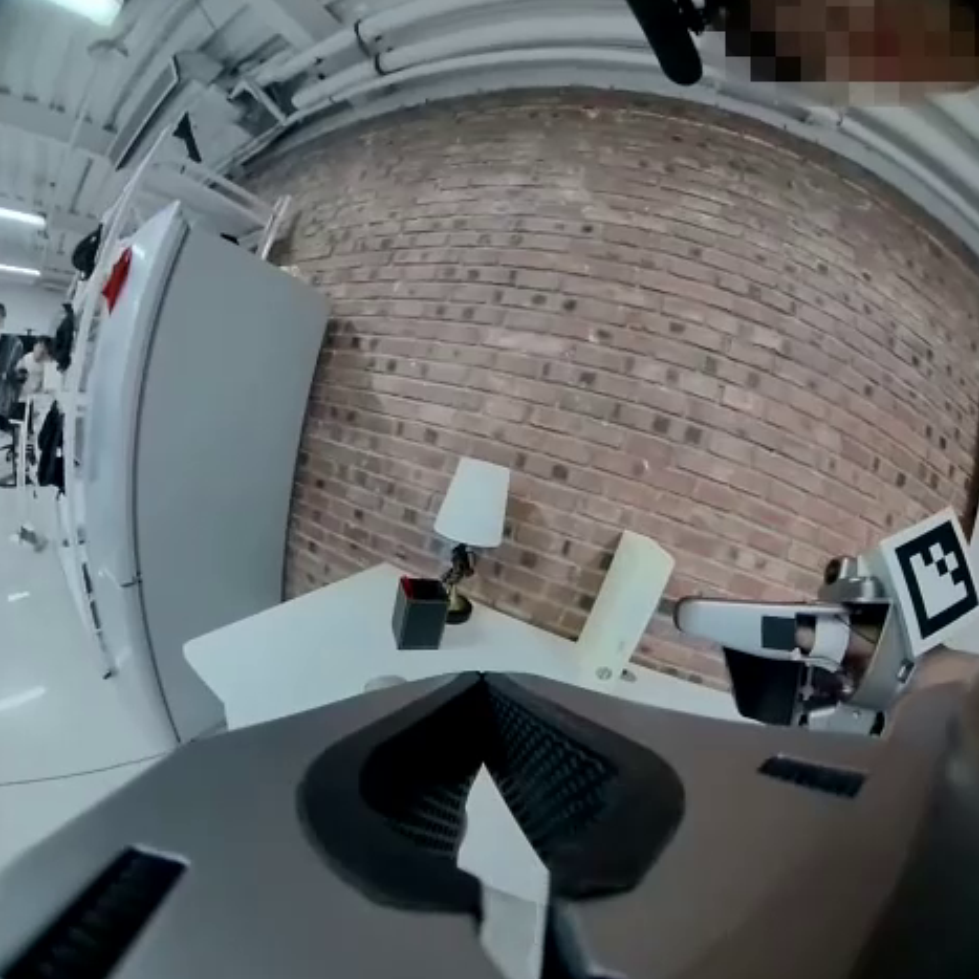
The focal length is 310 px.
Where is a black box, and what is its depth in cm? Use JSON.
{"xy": [420, 600], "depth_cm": 57.0}
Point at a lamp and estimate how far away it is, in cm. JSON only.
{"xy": [472, 516], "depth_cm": 67.6}
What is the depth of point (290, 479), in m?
0.936
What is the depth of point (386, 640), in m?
0.600
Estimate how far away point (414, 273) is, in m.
0.819
